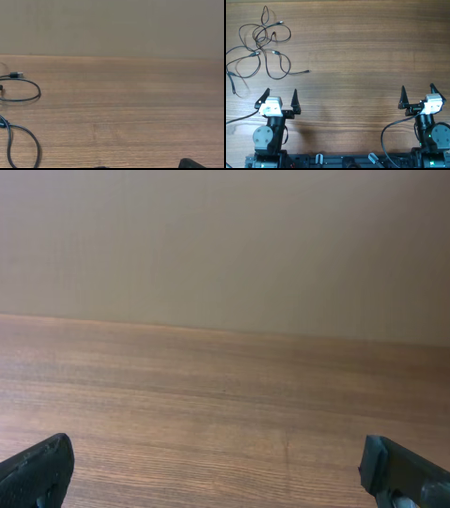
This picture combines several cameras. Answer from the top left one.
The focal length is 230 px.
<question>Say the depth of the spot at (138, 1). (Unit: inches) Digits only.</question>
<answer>23.2</answer>
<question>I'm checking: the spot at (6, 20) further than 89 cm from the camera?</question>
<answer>nope</answer>
